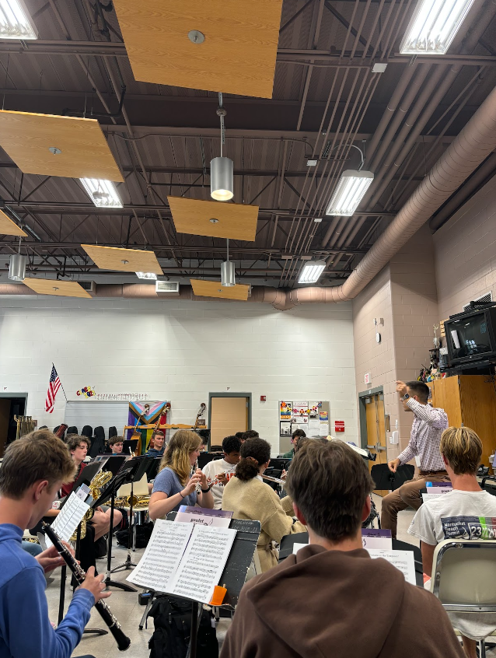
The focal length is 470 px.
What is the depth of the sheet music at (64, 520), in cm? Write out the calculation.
Edges: (82, 486), (46, 545)
Real size ≈ 36.2 cm
Size in the image = √((82 − 46)² + (545 − 486)²) = 69 px
Depth = focal length × real size ÷ size in the image = 470 × 36.2 ÷ 69 = 246.6 cm
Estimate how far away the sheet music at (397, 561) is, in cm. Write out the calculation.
Edges: (369, 557), (414, 557)
Real size ≈ 16.6 cm
Size in the image = 414 − 369 = 45 px
Depth = focal length × real size ÷ size in the image = 470 × 16.6 ÷ 45 = 173.4 cm
